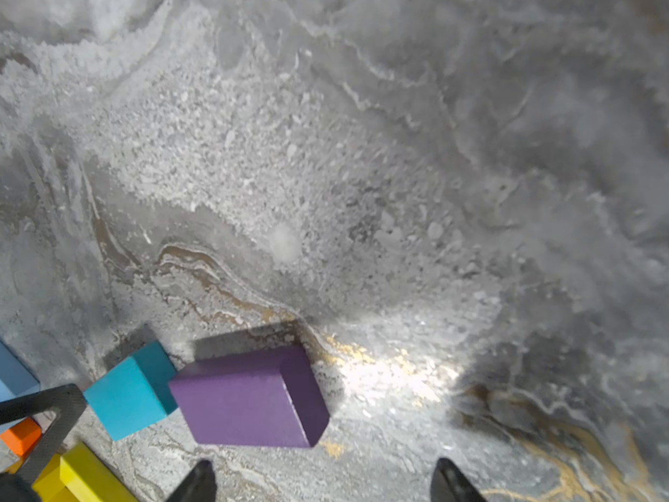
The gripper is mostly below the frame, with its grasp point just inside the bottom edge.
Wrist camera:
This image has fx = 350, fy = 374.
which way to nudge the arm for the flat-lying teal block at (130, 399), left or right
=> Left
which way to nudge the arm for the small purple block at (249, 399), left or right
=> Left
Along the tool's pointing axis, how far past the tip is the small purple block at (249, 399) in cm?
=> 3.0 cm
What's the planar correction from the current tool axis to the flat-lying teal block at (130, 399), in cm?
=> Left by 9.1 cm; down by 3.0 cm
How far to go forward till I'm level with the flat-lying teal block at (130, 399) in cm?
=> 5.8 cm
